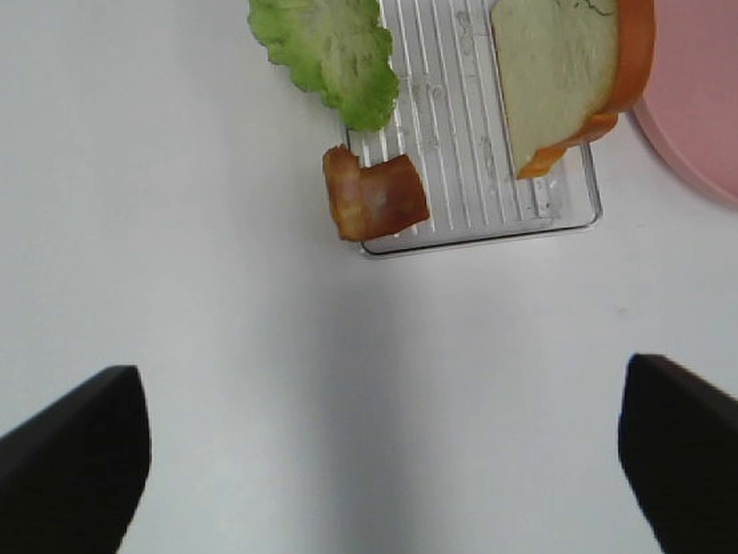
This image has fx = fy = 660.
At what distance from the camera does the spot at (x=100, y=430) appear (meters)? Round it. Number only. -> 0.10
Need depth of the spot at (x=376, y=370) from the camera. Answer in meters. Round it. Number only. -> 0.38
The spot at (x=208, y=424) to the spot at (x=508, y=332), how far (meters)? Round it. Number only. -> 0.18
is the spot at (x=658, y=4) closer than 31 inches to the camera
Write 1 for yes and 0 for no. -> 1
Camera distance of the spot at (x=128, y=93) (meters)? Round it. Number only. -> 0.37
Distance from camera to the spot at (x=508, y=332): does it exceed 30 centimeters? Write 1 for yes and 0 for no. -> 1
